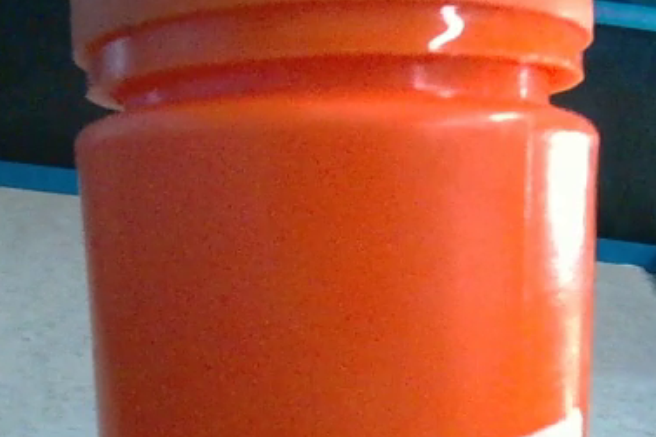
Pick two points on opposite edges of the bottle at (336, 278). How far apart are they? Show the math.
Physical span ≈ 4.5 cm
Edges: (89, 278), (592, 278)
Apparent span = 592 − 89 = 503 px
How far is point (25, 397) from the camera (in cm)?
42.5
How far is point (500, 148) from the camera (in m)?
0.051
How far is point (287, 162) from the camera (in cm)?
4.9
